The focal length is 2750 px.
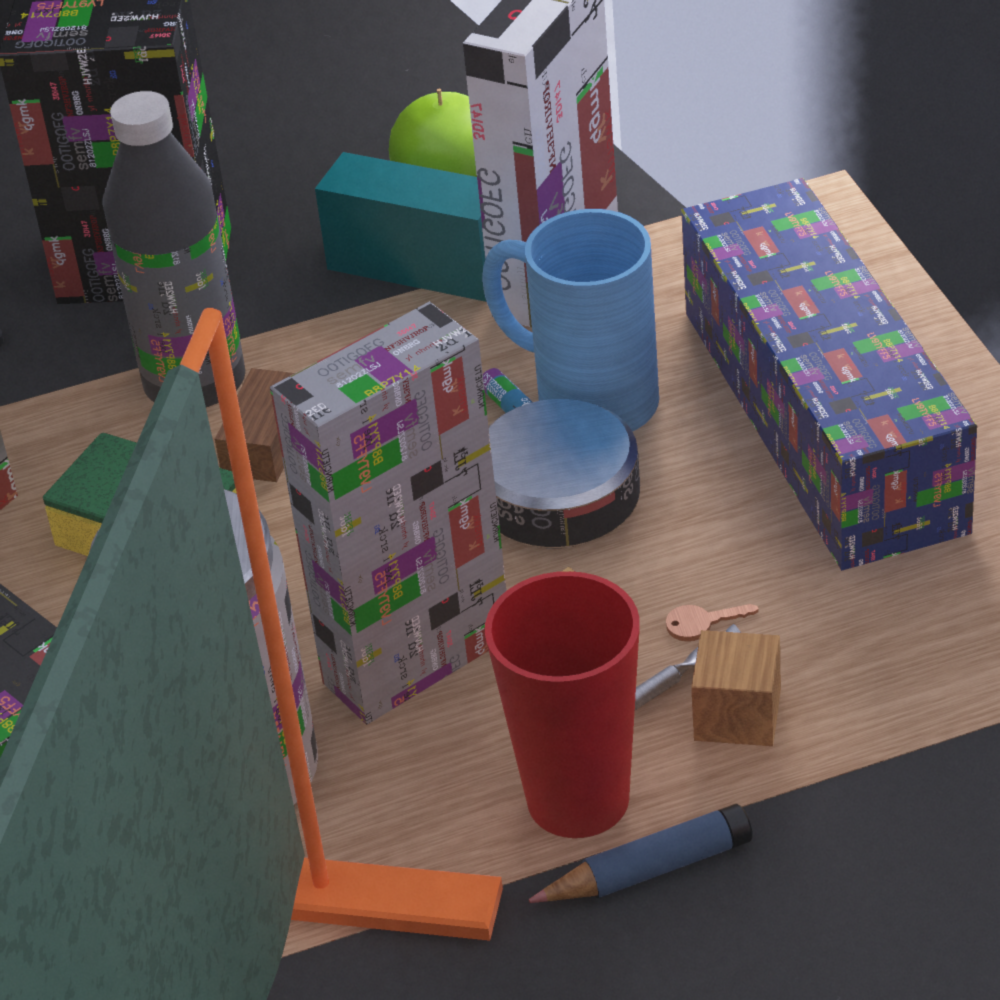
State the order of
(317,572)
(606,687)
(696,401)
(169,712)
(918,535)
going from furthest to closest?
1. (696,401)
2. (918,535)
3. (317,572)
4. (606,687)
5. (169,712)

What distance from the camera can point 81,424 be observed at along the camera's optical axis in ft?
4.962

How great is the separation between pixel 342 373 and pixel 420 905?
9.43 inches

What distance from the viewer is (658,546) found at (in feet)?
4.605

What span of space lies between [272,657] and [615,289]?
0.350m

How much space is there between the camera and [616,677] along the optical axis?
3.912 ft

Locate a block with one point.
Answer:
[403,225]

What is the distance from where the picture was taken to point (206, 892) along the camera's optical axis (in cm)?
103.7

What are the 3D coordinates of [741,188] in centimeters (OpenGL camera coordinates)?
(17.5, 22.6, -199.6)

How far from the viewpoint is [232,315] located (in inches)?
59.06

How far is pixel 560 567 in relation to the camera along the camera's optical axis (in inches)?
55.05

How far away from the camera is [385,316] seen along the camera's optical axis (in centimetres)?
156.1

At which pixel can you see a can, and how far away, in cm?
(563, 472), 139.9 cm

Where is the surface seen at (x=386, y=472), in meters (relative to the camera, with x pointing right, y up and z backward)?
(-0.051, 0.012, -1.243)

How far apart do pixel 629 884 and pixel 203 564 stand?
31.7cm

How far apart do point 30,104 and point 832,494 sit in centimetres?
49.2

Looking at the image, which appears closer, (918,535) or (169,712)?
(169,712)

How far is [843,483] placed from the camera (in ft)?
4.394

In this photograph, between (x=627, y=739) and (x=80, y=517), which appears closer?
(x=627, y=739)
